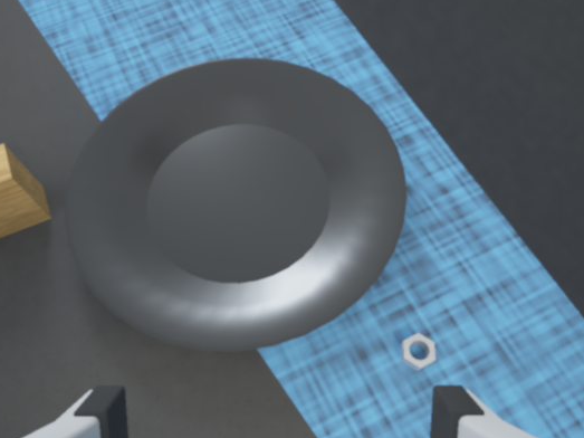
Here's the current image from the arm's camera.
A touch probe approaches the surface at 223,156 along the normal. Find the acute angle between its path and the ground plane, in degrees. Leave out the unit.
90
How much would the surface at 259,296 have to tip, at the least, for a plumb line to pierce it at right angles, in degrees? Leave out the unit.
22
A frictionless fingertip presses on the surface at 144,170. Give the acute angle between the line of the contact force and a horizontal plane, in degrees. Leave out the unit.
68
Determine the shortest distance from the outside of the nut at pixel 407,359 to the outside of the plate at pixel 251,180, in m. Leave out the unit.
0.033
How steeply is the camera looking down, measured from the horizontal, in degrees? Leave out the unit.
61
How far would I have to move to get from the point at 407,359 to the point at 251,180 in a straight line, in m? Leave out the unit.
0.143
